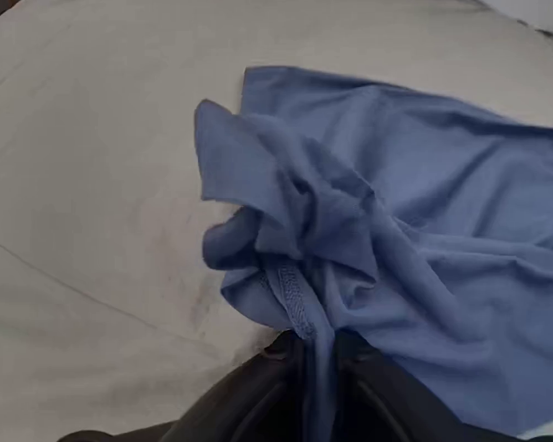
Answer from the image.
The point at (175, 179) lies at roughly 23.4 cm from the camera.
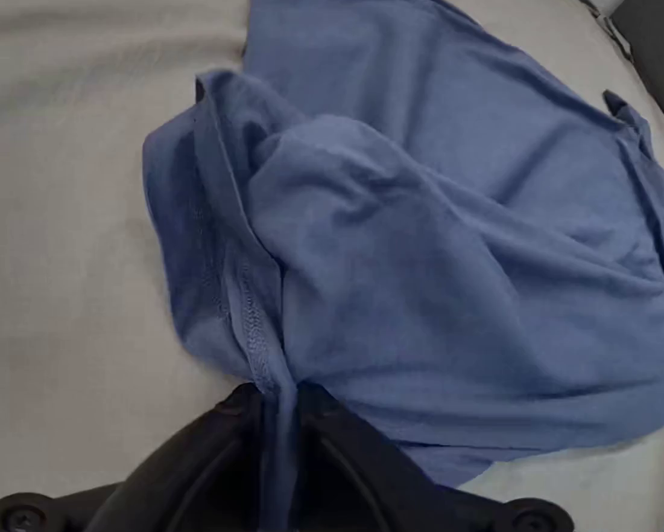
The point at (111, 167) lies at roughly 11.3 cm from the camera.
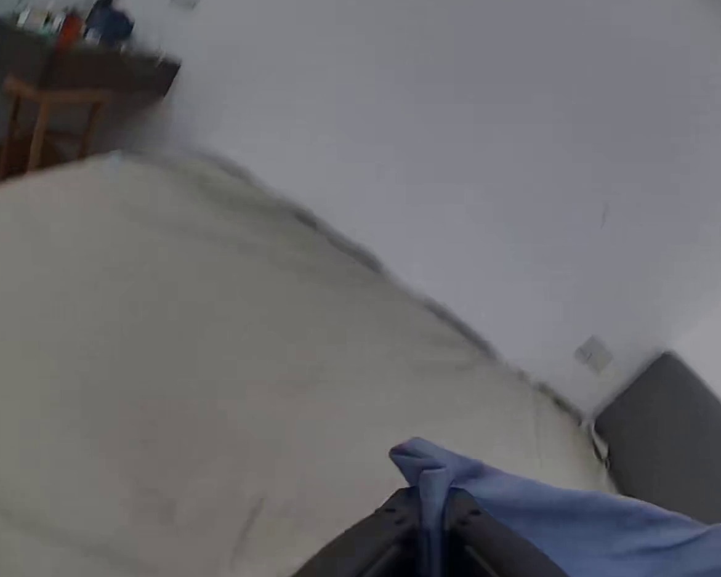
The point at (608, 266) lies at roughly 104.5 cm from the camera.
